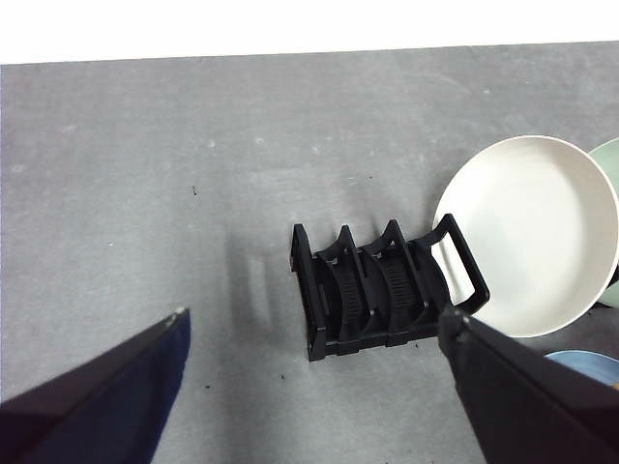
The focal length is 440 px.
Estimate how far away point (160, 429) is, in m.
0.111
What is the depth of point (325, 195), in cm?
59.0
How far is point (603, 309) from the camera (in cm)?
52.7
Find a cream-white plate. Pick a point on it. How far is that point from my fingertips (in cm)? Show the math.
Where the fingertips would meet: at (316, 321), depth: about 13.3 cm
Cream-white plate: at (527, 237), depth: about 45.2 cm
Forward = object depth - fingertip depth = 45.2 - 13.3 = 31.9 cm
Right of the fingertips: about 21.6 cm
Down from the fingertips: about -2.2 cm
Straight-line distance = sqrt(forward^2 + right^2 + down^2) = sqrt(31.9^2 + 21.6^2 + (-2.2)^2) = 38.6 cm
